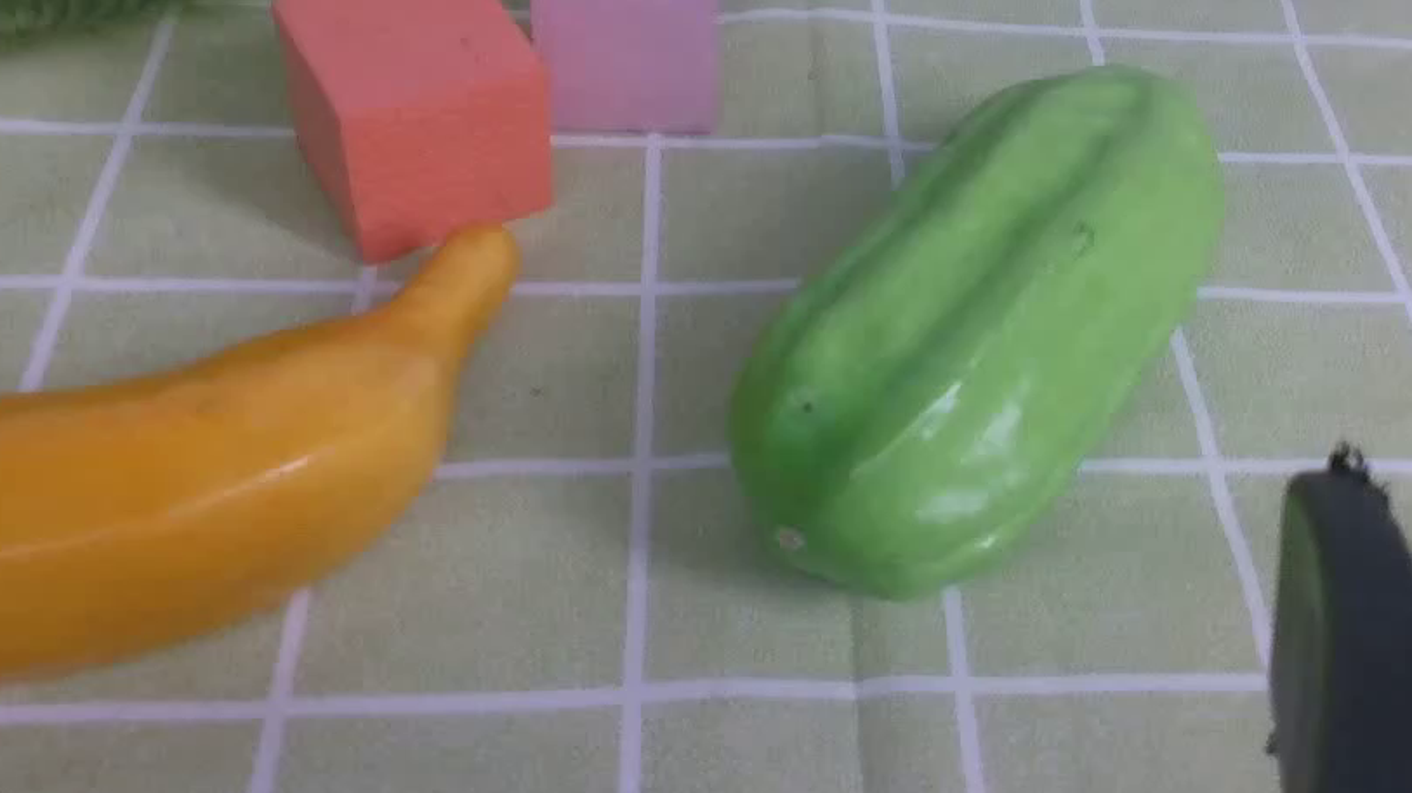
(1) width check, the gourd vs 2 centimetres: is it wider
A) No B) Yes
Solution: B) Yes
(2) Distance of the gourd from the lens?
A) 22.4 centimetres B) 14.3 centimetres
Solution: A) 22.4 centimetres
